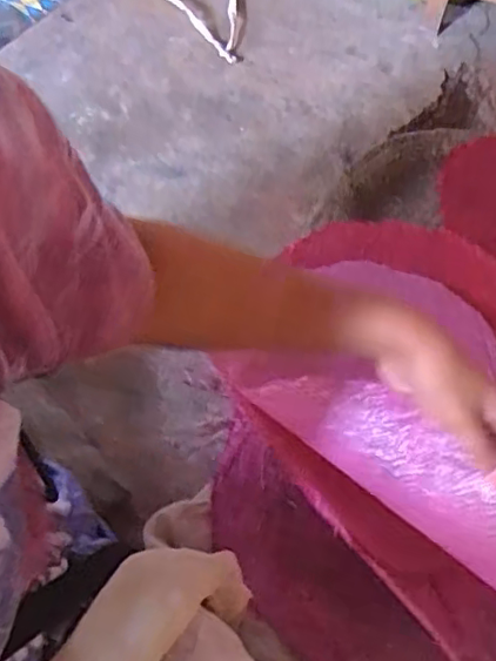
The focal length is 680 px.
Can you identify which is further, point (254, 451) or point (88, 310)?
point (254, 451)

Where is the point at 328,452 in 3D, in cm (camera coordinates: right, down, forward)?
(6.7, 10.0, 57.9)

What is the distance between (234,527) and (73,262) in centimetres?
48.5

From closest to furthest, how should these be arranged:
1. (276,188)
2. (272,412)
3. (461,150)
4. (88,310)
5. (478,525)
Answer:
(88,310) < (478,525) < (272,412) < (276,188) < (461,150)

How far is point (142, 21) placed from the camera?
1097mm

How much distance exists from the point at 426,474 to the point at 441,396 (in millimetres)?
73

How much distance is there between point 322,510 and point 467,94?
763mm

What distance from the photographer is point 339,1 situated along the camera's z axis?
1.137 m

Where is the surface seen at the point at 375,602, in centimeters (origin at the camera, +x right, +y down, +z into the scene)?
(11.5, 24.3, 64.6)

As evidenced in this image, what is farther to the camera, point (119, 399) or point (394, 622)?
point (119, 399)

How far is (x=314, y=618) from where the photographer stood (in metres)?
0.650

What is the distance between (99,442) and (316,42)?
0.710 metres

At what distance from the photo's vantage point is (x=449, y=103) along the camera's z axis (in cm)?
103.4

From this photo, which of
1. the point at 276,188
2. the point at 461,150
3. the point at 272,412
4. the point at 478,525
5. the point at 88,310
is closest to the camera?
the point at 88,310

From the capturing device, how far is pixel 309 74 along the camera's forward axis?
100.4 centimetres

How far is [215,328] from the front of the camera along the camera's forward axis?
47.0 centimetres

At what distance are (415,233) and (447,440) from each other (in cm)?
41.4

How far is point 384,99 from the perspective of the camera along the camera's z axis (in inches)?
39.04

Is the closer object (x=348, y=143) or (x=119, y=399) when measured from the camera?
(x=119, y=399)

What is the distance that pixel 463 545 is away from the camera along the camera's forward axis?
1.729 feet

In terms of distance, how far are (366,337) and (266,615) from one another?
327mm

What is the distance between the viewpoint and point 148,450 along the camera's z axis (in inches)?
28.45

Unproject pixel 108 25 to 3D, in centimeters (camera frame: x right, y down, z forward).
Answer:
(-24.0, -52.5, 110.9)
